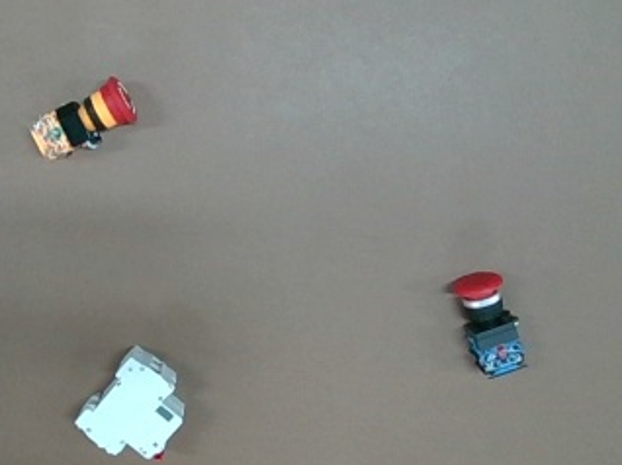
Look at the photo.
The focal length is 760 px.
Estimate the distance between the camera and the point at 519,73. Roughly 24.2 inches
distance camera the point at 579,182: Roughly 24.9 inches
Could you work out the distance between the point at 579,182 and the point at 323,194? Roughly 8.0 inches
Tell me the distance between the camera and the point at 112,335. Roughly 24.0 inches
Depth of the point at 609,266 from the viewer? Roughly 25.3 inches
